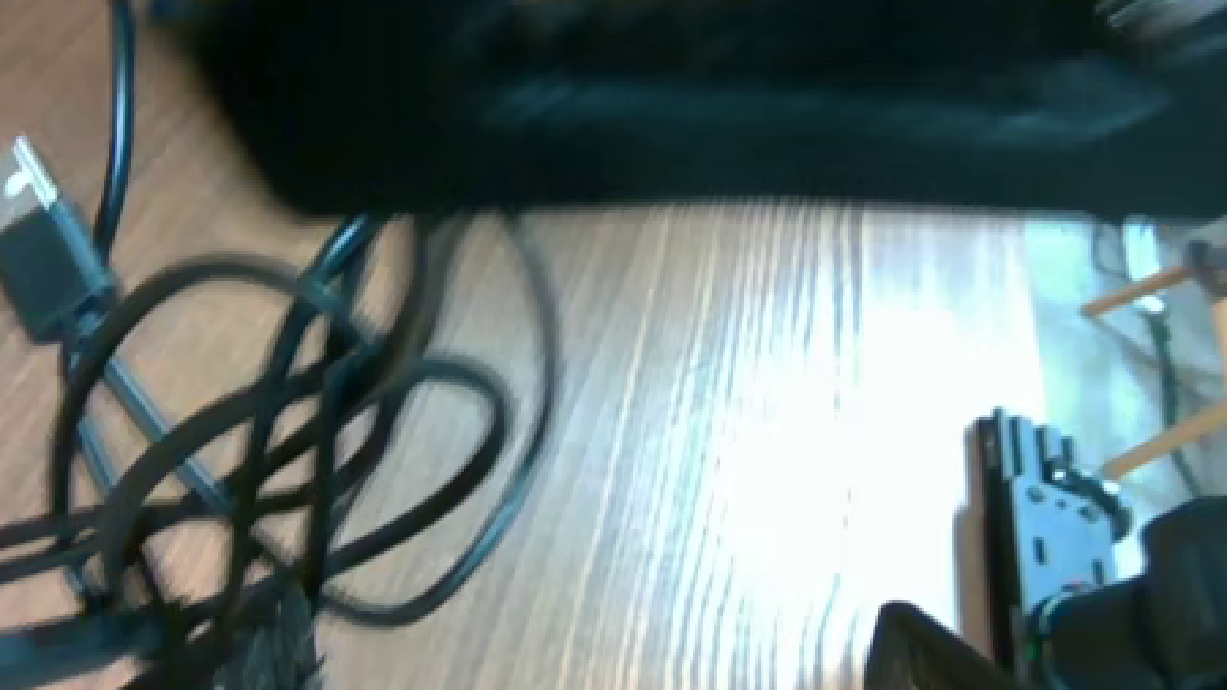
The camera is 38 cm above the table.
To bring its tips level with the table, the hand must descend 29 cm.
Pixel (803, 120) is 34 cm above the table.
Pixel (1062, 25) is 35 cm above the table.
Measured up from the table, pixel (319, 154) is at 34 cm.
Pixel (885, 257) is 0 cm above the table.
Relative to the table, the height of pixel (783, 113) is 34 cm.
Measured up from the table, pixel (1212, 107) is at 35 cm.
